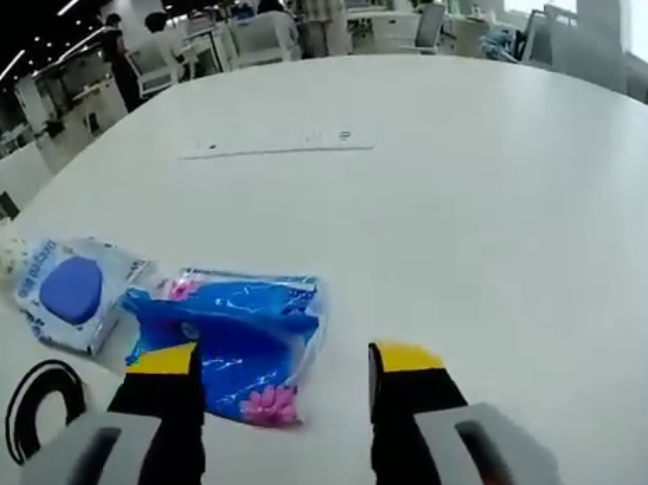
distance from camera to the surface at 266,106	496 mm
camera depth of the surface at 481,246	218 mm
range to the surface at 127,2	3002 mm
